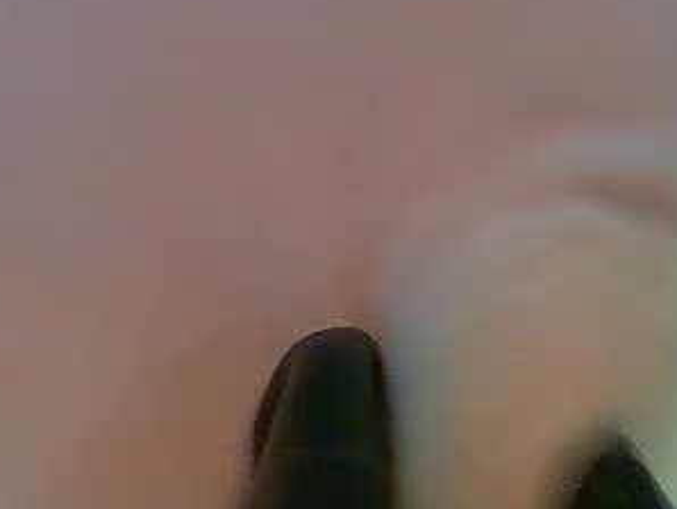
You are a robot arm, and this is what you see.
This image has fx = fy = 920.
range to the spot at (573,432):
7.2 cm.
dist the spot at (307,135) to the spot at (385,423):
3.9 cm.
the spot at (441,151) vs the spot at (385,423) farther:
The spot at (441,151).
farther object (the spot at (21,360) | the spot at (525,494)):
The spot at (21,360).
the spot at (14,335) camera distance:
9.2 cm.
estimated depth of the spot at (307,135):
10.1 cm.
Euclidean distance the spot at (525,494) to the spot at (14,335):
5.3 cm.
